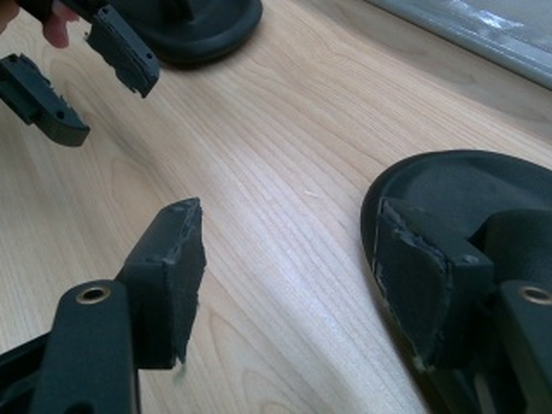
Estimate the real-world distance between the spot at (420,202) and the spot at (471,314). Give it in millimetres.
111
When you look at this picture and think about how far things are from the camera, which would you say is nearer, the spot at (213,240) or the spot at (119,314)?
spot at (119,314)
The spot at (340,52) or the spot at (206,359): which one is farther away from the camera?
spot at (340,52)
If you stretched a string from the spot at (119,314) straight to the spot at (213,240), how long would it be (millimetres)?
141
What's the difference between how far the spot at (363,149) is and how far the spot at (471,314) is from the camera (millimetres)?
154
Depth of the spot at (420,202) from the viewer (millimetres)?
179
